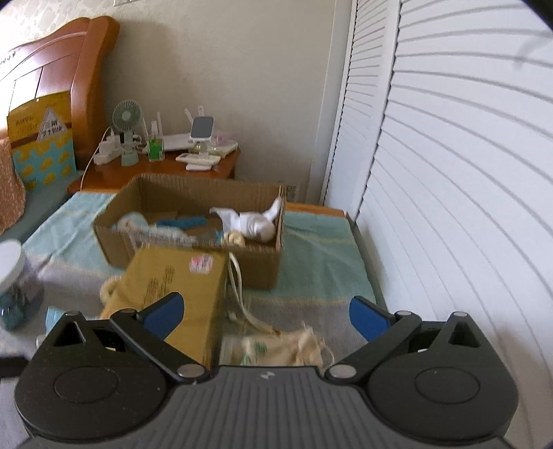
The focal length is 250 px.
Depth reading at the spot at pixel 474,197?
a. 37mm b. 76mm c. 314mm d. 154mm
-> d
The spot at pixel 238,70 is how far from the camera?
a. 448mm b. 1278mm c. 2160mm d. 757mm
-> d
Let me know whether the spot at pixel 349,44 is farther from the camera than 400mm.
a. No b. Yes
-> b
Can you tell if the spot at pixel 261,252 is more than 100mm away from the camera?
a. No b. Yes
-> b
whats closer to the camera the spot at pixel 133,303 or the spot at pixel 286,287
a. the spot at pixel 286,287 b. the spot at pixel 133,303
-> b
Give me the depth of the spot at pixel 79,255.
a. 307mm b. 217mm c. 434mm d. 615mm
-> a
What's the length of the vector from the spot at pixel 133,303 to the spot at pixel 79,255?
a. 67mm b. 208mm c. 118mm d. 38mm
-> b
